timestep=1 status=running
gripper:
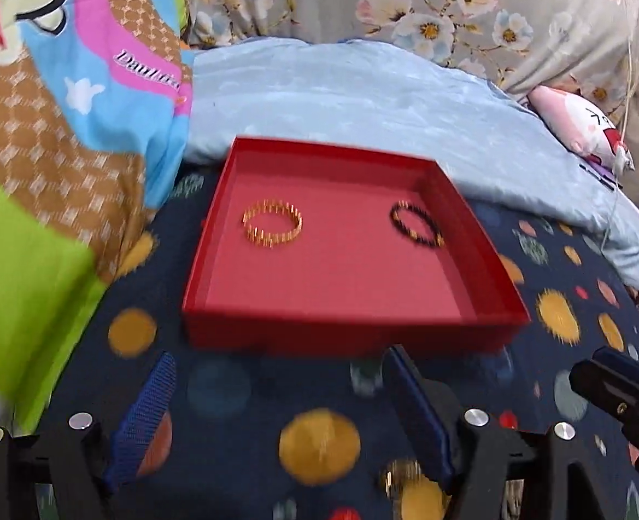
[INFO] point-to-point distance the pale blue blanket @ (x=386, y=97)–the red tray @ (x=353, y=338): 24 inches
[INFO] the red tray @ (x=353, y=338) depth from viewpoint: 8 inches
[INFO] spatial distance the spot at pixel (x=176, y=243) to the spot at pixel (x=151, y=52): 14 inches
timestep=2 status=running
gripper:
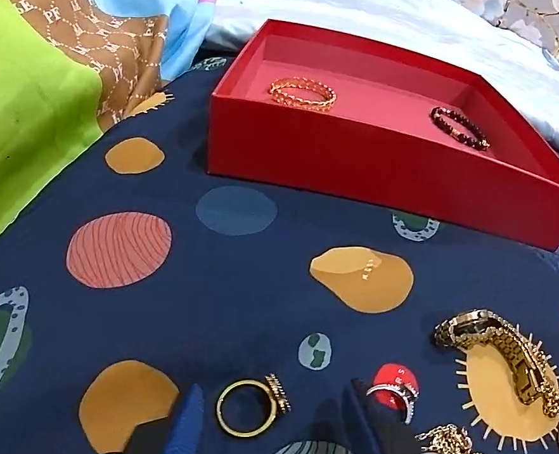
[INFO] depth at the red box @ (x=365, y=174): 8 inches
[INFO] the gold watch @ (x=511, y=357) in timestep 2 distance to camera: 6 inches
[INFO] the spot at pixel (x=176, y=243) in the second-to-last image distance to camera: 11 inches
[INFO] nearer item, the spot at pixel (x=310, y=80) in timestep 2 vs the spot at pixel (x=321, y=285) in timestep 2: the spot at pixel (x=321, y=285) in timestep 2
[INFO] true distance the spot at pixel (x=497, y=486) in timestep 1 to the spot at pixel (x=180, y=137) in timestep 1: 16 inches
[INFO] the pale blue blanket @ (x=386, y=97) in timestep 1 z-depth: 25 inches
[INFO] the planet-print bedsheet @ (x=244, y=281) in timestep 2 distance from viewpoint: 6 inches
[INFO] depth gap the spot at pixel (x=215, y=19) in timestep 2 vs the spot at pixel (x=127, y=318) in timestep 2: 10 inches
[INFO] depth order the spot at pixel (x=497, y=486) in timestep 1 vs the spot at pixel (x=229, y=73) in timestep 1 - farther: the spot at pixel (x=229, y=73) in timestep 1
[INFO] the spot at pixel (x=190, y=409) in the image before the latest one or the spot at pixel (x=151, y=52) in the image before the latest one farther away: the spot at pixel (x=151, y=52) in the image before the latest one
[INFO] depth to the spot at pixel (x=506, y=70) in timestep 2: 24 inches
